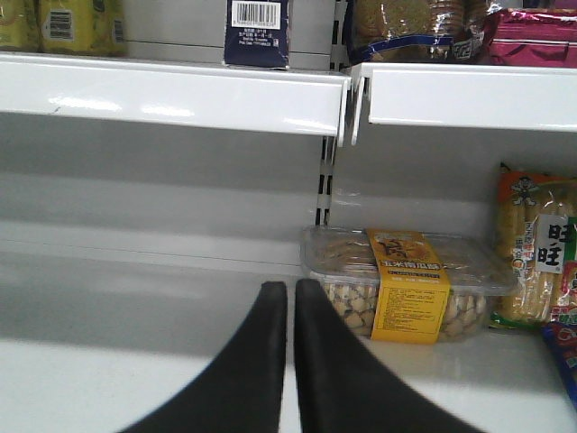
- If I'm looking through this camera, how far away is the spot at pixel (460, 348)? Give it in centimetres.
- Approximately 51.0 cm.
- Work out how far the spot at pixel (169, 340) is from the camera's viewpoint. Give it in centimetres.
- Approximately 50.5 cm.
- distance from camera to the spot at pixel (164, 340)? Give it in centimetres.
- Approximately 50.5 cm.
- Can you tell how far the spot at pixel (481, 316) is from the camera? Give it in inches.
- Approximately 19.6 in.
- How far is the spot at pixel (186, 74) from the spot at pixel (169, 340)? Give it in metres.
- Approximately 0.353 m.
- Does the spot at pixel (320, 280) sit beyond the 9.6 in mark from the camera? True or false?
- True.
